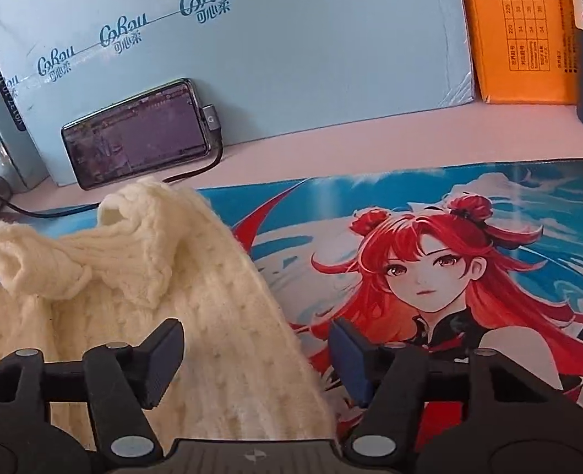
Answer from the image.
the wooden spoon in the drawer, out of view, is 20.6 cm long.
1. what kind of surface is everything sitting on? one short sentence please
it's a pale pink surface with a mat on it showing a red-haired anime character.
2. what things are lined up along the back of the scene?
light blue box, orange box, small dark-screened device
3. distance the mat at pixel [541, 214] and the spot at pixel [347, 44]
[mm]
215
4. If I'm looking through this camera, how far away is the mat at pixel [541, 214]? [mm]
206
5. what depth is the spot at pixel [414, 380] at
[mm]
80
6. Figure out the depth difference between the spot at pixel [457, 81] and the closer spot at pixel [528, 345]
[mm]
193
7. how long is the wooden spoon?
20.6 cm
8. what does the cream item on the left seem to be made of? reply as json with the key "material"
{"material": "knitted yarn"}
